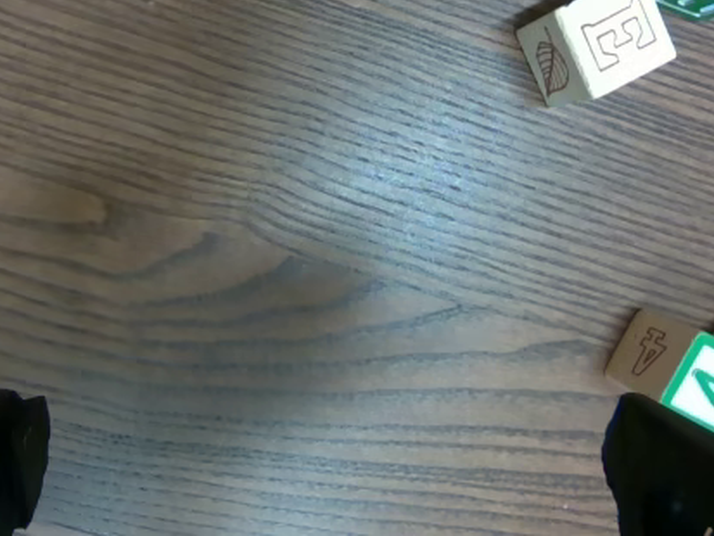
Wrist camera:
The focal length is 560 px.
[request] What's the forward offset of the brown line drawing at x=654, y=348 from the fingertips along the tool axis? No need to be exact. Tell me briefly.
[reply] It's 9cm.
[request] If you want to line up with the brown line drawing at x=654, y=348, is it a left or a right move? Tell me briefly.
[reply] For the brown line drawing at x=654, y=348, it's right.
